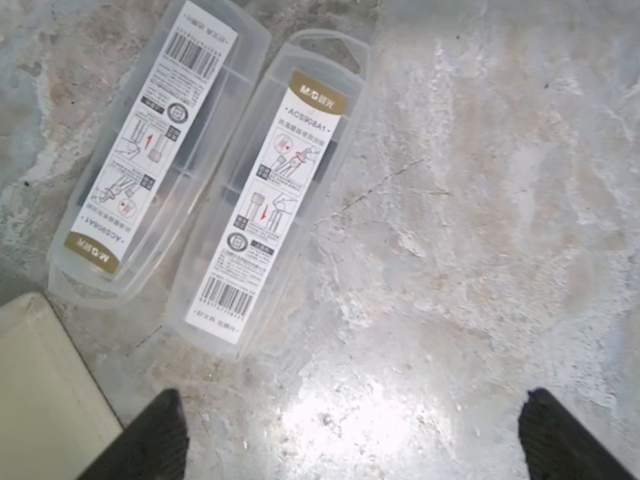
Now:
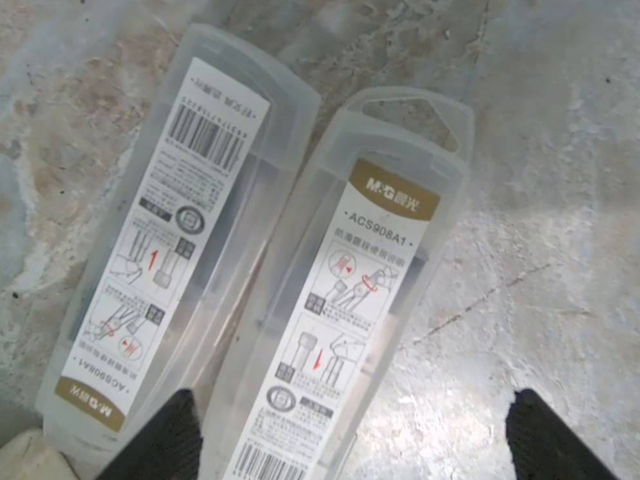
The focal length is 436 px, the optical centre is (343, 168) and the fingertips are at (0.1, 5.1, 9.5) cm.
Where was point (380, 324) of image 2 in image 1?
[308, 186]
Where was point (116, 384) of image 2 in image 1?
[114, 236]
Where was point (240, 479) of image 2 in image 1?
[205, 304]
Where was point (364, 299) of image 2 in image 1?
[297, 168]
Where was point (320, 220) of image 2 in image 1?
[269, 115]
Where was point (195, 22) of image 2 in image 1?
out of view
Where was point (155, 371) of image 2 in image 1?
[144, 227]
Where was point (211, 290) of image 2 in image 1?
[188, 168]
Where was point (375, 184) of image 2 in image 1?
[306, 90]
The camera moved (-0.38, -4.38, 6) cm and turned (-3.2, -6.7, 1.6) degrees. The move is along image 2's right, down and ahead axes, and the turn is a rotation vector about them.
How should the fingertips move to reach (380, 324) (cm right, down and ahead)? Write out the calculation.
Match in image 1: (308, 186)
Lens distortion: small
Corrected for the turn = (308, 186) rotated by (3.2, 6.7, -1.6) degrees = (359, 162)
Shift in y = 162 - 324 = -162 px
Pixels from centre = 162 - 168 = -6 px
Depth = (focal length * move down - pixels from centre * move ahead) / shift = (436 * (-4.38) - (-6) * 6) / (-162) = (-1909.68 - (-36)) / (-162) = -1873.68 / (-162) = 11.6 cm
Right of the camera ≈ 1.0 cm
Down from the camera ≈ 3.8 cm
Offset = (right, down, depth) - fingertips = (1.0, 3.8, 11.6) - (0.1, 5.1, 9.5) = (0.9, -1.3, 2.1) cm
Between the fingers? no
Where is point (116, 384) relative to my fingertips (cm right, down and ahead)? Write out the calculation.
Match in image 1: (114, 236)
Lens distortion: small
Corrected for the turn = (114, 236) rotated by (3.2, 6.7, -1.6) degrees = (178, 214)
Shift in y = 214 - 384 = -170 px
Pixels from centre = 214 - 168 = 46 px
Depth = (focal length * move down - pixels from centre * move ahead) / shift = (436 * (-4.38) - 46 * 6) / (-170) = (-1909.68 - 276) / (-170) = -2185.68 / (-170) = 12.9 cm
Right of the camera ≈ -6.8 cm
Down from the camera ≈ 6.0 cm
Offset = (right, down, depth) - fingertips = (-6.8, 6.0, 12.9) - (0.1, 5.1, 9.5) = (-6.9, 0.9, 3.4) cm
Between the fingers? no
